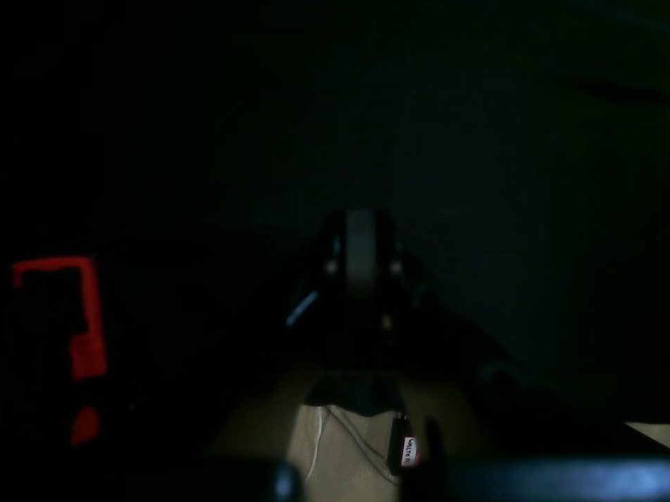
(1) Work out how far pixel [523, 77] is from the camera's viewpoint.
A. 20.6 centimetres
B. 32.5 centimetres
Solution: A
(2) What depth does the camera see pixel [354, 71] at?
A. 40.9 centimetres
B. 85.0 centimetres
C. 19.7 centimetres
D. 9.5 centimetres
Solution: C
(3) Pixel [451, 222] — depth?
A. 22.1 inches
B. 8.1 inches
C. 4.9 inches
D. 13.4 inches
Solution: B
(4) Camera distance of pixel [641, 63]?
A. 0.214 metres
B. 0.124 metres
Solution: A
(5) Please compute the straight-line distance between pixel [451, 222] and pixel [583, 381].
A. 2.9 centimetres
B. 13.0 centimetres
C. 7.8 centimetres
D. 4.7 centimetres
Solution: B
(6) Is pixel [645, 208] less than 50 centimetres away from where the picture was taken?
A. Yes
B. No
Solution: A
